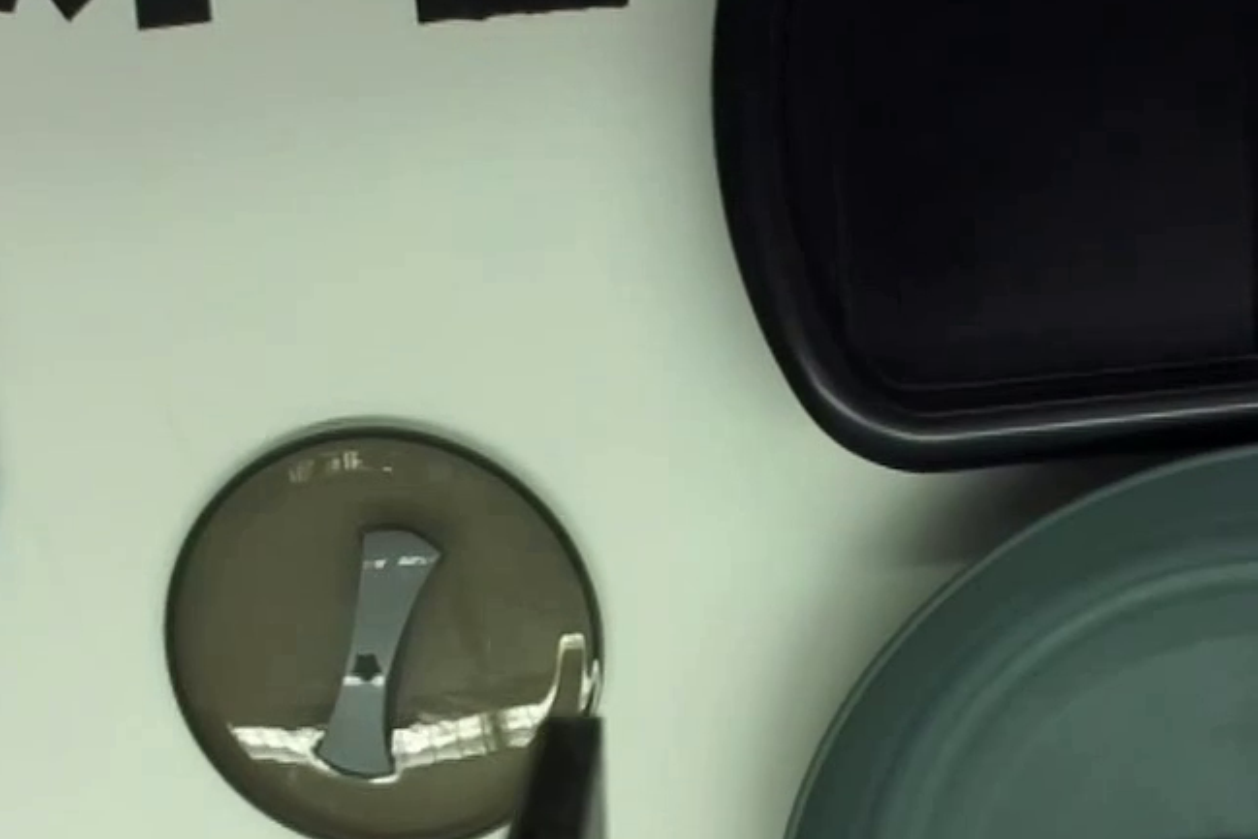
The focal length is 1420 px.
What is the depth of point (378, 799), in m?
0.38
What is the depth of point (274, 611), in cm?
36.5
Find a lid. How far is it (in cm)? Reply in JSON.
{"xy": [377, 603], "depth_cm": 35.9}
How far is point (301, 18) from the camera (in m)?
0.34
